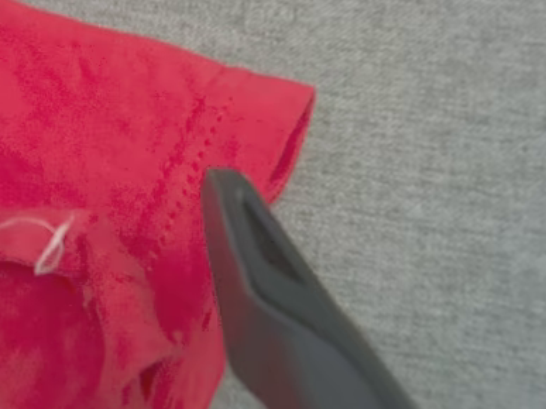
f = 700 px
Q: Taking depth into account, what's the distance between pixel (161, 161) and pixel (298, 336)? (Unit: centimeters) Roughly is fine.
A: 6 centimeters
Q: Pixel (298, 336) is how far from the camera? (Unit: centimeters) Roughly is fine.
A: 8 centimeters
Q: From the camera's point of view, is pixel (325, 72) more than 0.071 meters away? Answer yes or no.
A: yes
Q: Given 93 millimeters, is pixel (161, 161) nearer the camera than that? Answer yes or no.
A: no
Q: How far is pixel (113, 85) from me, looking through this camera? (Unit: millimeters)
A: 134 millimeters
